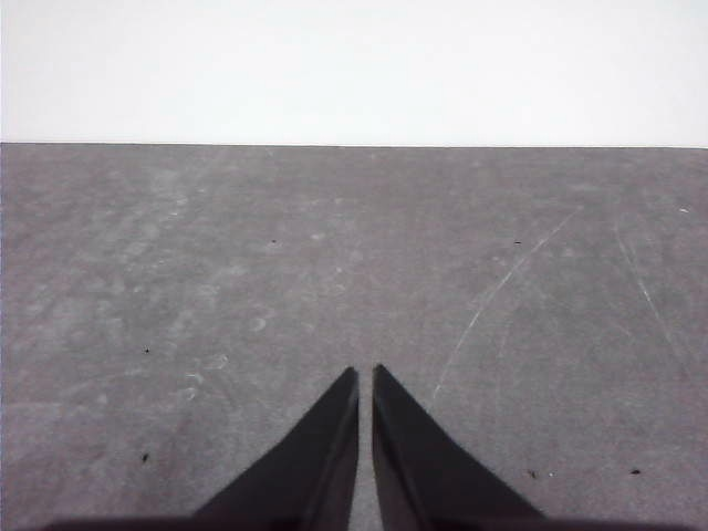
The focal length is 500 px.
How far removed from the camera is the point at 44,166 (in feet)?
2.09

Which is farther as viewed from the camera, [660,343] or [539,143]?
[539,143]

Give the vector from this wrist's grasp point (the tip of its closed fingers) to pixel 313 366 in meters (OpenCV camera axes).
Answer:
(-0.033, 0.037, 0.198)

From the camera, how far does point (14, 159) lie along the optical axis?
0.66 m

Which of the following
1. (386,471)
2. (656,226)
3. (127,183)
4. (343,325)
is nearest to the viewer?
(386,471)

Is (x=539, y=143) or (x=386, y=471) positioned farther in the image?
(x=539, y=143)

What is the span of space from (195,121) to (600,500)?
2.196ft

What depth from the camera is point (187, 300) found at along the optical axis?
0.38 meters

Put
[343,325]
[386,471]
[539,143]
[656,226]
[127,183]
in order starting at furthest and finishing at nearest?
[539,143]
[127,183]
[656,226]
[343,325]
[386,471]

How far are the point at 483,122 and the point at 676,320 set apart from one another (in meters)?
0.42

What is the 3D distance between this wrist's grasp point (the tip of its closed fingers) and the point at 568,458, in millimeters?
190

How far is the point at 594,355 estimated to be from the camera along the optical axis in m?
0.33

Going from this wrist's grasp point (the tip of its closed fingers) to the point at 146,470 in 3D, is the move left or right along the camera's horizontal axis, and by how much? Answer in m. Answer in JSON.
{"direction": "left", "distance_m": 0.110}

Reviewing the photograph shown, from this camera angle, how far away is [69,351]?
33.0cm

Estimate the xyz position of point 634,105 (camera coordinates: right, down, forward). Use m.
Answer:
(0.374, -0.218, 0.690)

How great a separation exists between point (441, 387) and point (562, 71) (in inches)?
21.26

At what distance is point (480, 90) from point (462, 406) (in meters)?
0.52

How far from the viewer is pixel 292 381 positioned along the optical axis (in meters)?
0.31

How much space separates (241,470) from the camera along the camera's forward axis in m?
0.25

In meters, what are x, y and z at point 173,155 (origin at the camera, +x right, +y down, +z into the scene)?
(-0.257, -0.147, 0.678)

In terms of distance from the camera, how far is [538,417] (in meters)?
0.29

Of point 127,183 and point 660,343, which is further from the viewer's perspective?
point 127,183

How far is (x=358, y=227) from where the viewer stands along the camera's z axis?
1.629ft

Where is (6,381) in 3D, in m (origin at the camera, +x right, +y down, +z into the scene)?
(-0.218, 0.072, 0.305)

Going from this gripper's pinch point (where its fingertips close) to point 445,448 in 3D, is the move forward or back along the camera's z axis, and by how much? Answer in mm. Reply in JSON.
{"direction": "back", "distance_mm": 40}

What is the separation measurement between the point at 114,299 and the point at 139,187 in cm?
24.0

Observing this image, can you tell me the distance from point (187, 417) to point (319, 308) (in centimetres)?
12.6
